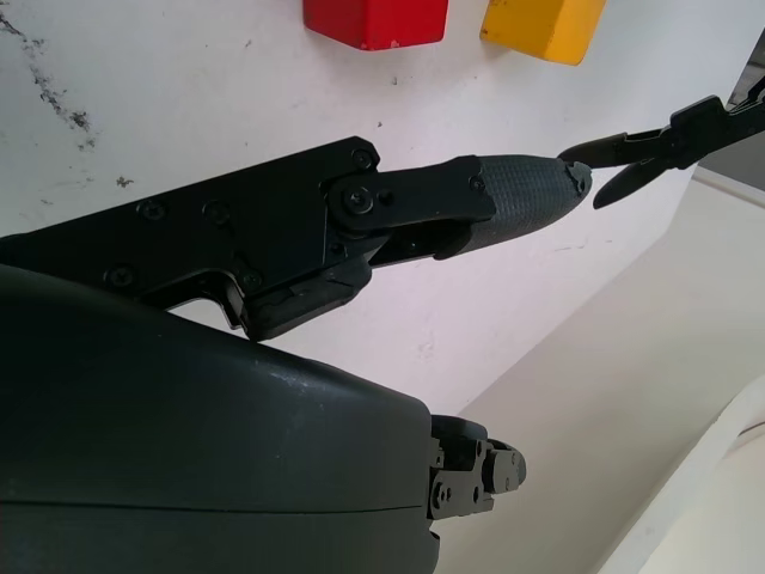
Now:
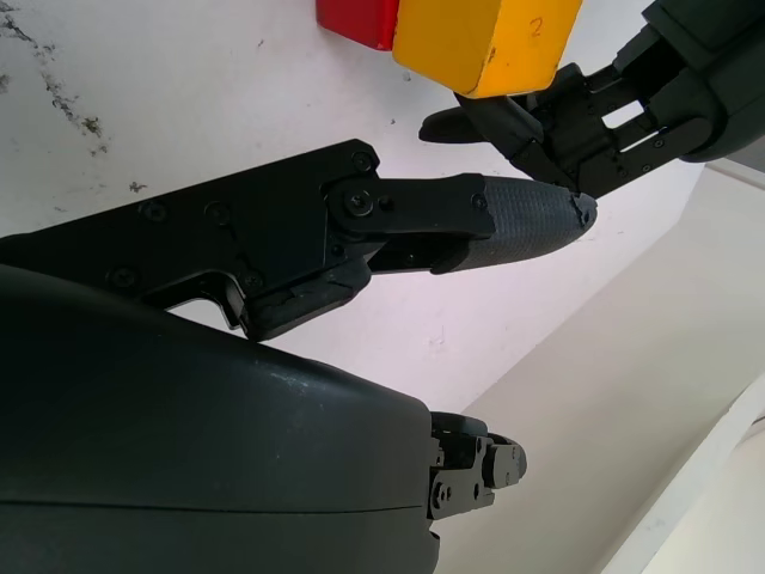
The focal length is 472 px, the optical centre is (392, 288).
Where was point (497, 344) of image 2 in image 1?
[488, 351]
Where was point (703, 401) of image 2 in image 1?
[693, 409]
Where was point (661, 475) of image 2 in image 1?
[652, 483]
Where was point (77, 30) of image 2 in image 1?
[66, 25]
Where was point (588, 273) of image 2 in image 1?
[578, 281]
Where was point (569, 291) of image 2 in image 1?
[559, 298]
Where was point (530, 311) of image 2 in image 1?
[520, 318]
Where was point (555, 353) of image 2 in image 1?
[545, 361]
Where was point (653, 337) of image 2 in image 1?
[643, 346]
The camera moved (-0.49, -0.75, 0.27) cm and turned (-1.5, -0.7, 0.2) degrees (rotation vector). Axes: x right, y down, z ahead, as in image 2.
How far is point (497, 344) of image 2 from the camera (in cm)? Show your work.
Match in image 1: (488, 351)
Lens distortion: small
Corrected for the turn = (488, 351) rotated by (1.5, 0.7, -0.2) degrees = (494, 338)
Shift in y = 338 − 344 = -6 px, too small to triangulate
Estimated depth ≈ 63.1 cm
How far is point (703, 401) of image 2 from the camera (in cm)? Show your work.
Match in image 1: (693, 409)
Lens distortion: small
Corrected for the turn = (693, 409) rotated by (1.5, 0.7, -0.2) degrees = (700, 396)
Shift in y = 396 − 401 = -5 px, too small to triangulate
Estimated depth ≈ 76.1 cm
